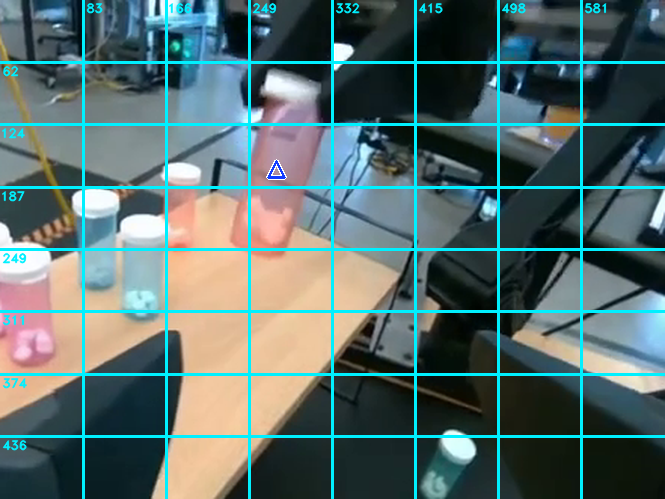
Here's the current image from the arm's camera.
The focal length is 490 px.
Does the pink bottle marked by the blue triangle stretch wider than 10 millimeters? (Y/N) Y
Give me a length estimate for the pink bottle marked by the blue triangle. Around 68 millimeters
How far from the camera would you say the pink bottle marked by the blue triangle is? Around 180 millimeters
